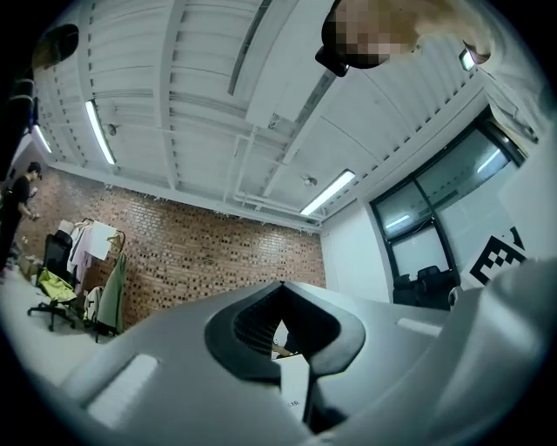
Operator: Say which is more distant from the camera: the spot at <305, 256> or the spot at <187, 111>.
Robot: the spot at <305, 256>
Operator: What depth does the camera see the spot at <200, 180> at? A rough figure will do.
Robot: 229 cm
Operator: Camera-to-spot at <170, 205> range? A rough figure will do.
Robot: 202 cm
